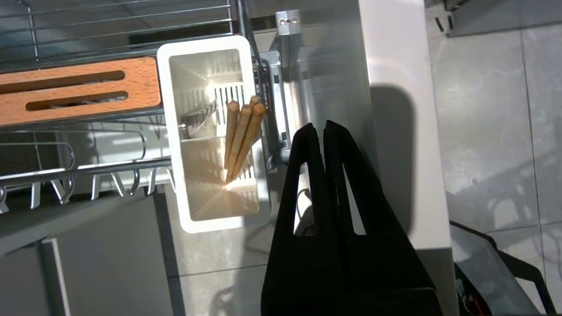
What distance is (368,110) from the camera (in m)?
0.11

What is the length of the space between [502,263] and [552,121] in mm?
447

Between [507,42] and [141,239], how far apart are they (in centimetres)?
95.4

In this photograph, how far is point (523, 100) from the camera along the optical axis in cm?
79.7

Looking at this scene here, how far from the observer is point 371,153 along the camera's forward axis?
0.11m

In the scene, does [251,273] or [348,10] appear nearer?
[348,10]

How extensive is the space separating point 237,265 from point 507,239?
743mm

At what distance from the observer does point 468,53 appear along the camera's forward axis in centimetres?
77.6

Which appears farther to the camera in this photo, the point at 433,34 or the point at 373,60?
the point at 433,34

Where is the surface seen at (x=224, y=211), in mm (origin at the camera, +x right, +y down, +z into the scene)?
(-54, 51, 318)

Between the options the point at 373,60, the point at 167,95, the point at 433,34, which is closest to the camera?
the point at 373,60

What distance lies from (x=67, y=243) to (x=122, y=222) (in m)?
0.14

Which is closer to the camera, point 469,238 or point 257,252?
point 469,238

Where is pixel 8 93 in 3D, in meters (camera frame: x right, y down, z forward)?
(-0.246, -0.059, 0.302)

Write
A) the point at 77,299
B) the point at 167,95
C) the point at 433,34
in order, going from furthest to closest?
the point at 433,34 → the point at 77,299 → the point at 167,95

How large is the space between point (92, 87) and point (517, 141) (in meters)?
0.94

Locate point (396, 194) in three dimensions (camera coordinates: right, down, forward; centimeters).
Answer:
(3.6, 1.2, 10.3)

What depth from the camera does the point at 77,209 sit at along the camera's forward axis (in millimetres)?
536

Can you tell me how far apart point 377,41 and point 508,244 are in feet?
3.35

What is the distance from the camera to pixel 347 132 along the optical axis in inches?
4.96

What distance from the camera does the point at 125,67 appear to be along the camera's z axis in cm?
30.0

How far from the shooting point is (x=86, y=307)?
494mm

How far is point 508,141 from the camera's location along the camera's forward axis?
32.49 inches
